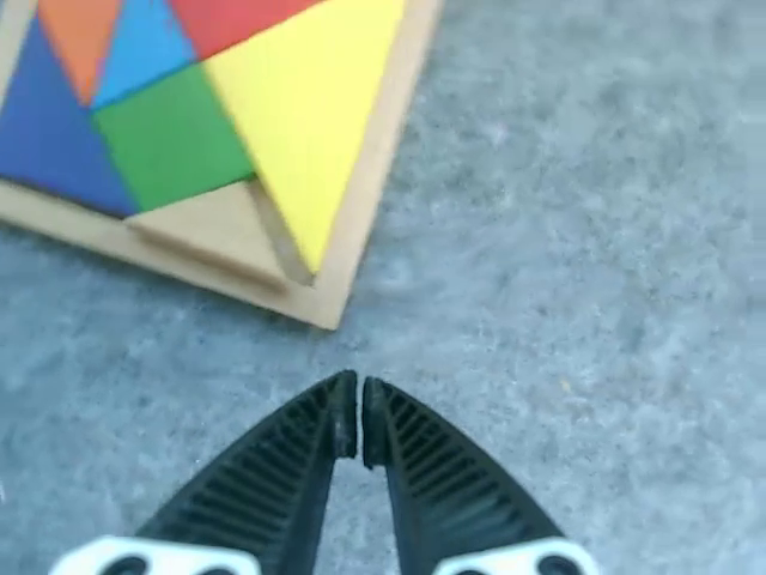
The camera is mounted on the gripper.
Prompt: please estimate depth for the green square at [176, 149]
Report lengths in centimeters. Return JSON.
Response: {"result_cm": 15.5}

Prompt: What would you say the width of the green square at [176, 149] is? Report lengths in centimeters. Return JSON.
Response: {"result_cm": 3.4}

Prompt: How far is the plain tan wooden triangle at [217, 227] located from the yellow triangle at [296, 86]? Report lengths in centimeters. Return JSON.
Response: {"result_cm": 4.6}

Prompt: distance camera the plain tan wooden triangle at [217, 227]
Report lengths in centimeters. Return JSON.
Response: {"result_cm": 15.7}

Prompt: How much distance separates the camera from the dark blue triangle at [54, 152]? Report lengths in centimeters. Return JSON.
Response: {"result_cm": 15.6}

